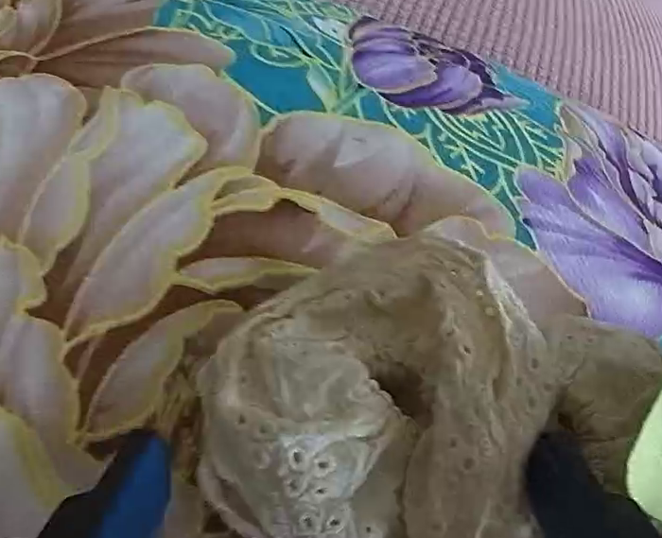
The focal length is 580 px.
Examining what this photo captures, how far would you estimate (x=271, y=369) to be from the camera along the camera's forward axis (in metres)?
0.119

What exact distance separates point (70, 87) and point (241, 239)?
0.088 metres

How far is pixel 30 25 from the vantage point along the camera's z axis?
0.658 feet

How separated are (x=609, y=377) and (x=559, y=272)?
0.264 feet

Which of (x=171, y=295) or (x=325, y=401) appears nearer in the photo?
(x=325, y=401)

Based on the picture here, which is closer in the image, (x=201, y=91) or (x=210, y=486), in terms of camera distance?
(x=210, y=486)

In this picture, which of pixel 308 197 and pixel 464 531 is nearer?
pixel 464 531

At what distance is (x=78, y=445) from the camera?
12.0 centimetres

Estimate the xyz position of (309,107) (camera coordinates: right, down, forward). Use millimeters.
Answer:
(-8, -58, 203)

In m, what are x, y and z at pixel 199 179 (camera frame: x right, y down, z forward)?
(-0.040, -0.027, 0.171)

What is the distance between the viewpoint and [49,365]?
127 mm

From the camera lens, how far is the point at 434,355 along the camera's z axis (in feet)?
0.381

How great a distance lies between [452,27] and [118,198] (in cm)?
20.7

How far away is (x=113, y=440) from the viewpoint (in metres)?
0.123

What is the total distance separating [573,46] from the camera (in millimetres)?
310

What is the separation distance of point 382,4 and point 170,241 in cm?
19.7

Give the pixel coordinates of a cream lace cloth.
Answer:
(374, 422)

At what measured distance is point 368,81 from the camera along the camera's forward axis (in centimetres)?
22.2
